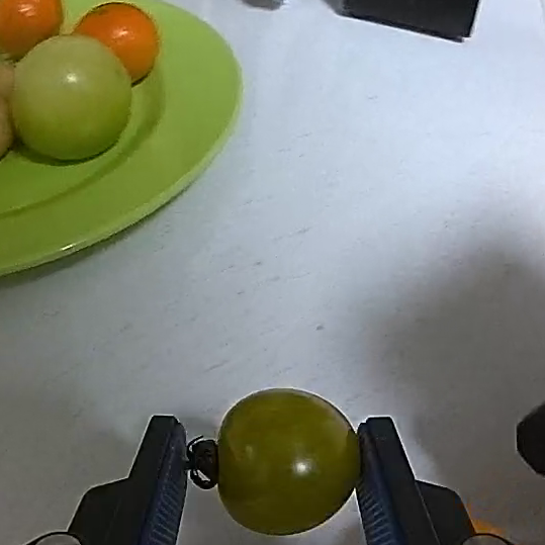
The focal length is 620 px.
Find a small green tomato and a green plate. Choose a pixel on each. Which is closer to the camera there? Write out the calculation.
Small green tomato: pixel (287, 461), depth ≈ 10.5 cm
Green plate: pixel (176, 135), depth ≈ 23.5 cm
Depths: 10.5 < 23.5
Closer: small green tomato
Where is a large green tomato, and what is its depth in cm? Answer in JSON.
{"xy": [72, 97], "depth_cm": 21.4}
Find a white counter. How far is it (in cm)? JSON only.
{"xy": [429, 216], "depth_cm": 23.7}
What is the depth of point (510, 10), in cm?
39.6
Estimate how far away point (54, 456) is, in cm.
16.0
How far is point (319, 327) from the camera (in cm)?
19.8
